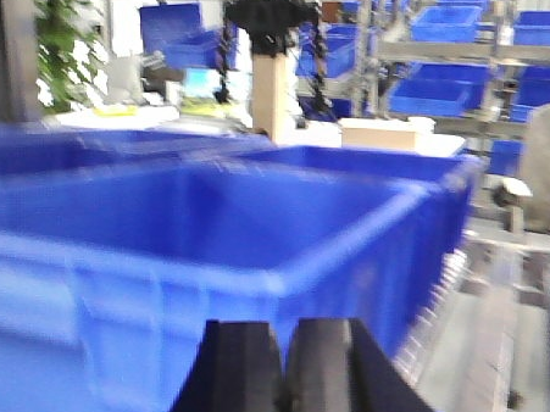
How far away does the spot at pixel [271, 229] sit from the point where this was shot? It's 70.1 cm away.
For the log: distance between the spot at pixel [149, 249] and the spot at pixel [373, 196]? That's roughly 26.4 cm.
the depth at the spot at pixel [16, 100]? 111.9 cm.
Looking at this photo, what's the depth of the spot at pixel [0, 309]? Estimated at 31.9 cm.
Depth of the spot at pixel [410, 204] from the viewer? I'd say 54.1 cm.
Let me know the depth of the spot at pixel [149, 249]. It's about 69.9 cm away.
